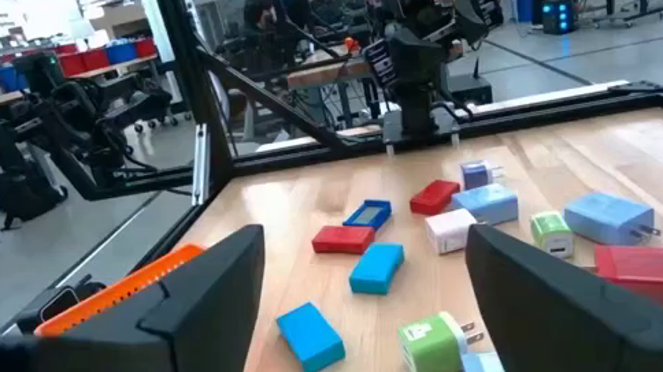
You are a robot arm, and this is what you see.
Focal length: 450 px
Q1. Give me the range from the camera to the spot at pixel <569, 99>. Give it in inches. Format: JSON
A1. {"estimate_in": 29.4}

Q2. Now find how far the blue block seen at <310, 334> is from the teal block seen at <376, 266>. Give it in inches. Format: JSON
A2. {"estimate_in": 3.9}

Q3. What's the z-distance of the green plug seen at <433, 345> from the camera (inches)? Format: JSON
A3. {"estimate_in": 11.7}

Q4. Find the depth of the teal block seen at <376, 266>. Give it in inches. Format: JSON
A4. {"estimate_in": 16.7}

Q5. Tell me: the spot at pixel <52, 361> or the spot at pixel <141, 279>, which is nearer the camera? Format: JSON
A5. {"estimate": "spot at pixel <52, 361>"}

Q6. What's the straight distance from the spot at pixel <210, 323> over to the green plug seen at <433, 345> (inches)? Format: JSON
A6. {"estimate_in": 10.0}

